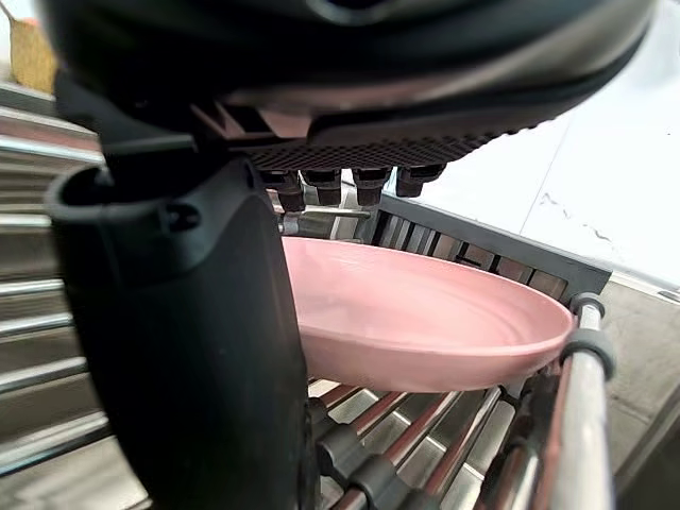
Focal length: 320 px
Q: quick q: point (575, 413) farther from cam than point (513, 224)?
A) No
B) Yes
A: A)
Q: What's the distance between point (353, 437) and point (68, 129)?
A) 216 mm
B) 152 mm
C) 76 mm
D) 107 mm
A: A)
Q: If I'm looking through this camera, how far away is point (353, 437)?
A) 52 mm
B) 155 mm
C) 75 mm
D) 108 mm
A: D)
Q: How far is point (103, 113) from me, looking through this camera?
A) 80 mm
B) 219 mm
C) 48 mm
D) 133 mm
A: C)
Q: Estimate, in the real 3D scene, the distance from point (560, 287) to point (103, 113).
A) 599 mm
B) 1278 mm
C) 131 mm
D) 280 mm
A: D)
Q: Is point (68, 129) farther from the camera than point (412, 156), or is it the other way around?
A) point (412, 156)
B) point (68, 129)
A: B)
